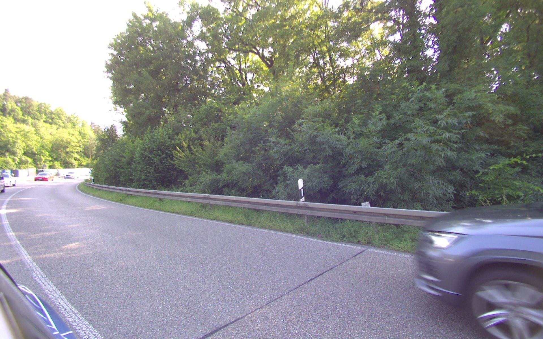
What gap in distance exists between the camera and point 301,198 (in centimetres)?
720

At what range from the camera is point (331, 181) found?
7.58 m

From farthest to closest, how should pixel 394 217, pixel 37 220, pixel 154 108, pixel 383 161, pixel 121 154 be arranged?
pixel 154 108, pixel 121 154, pixel 37 220, pixel 383 161, pixel 394 217

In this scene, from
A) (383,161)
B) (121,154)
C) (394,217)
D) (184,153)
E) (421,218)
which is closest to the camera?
(421,218)

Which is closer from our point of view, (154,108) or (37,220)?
(37,220)

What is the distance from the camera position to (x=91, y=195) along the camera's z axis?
20.3 meters

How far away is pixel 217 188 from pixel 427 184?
9066 mm

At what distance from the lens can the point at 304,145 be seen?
9.83 m

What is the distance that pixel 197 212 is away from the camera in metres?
9.86

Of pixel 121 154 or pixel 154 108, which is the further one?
pixel 154 108

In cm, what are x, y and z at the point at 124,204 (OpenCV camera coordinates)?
(-745, 181, 1471)

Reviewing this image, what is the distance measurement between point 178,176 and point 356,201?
42.6 ft

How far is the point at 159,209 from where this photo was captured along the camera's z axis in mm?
11648

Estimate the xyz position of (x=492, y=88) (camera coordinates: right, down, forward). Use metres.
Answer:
(6.52, -2.24, 8.17)

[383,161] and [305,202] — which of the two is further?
[383,161]

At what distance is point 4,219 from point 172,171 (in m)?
8.82

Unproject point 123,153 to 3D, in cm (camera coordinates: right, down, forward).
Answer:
(-1149, -117, 2257)

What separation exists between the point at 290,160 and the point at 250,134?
2874 mm

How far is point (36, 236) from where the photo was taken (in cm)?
673

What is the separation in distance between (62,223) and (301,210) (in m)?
7.12

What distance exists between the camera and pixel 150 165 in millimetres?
17683

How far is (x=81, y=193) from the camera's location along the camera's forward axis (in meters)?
22.8

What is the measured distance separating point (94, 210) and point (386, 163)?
1152 centimetres
